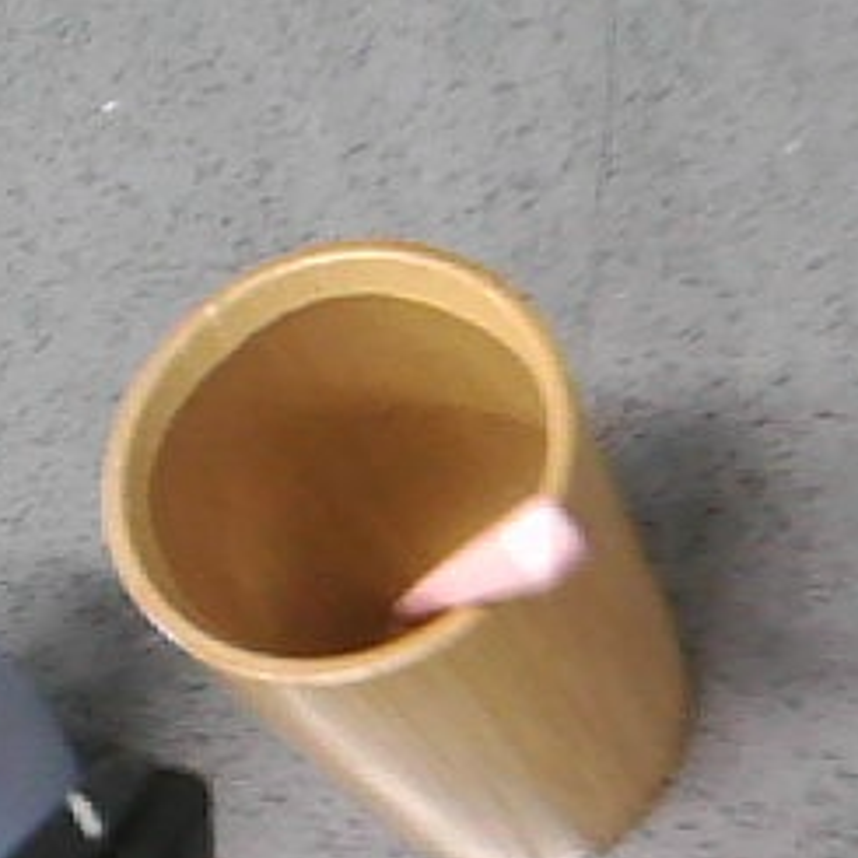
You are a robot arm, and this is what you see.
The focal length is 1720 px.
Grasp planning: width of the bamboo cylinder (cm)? 7.3cm
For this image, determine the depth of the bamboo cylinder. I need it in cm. 33.6cm
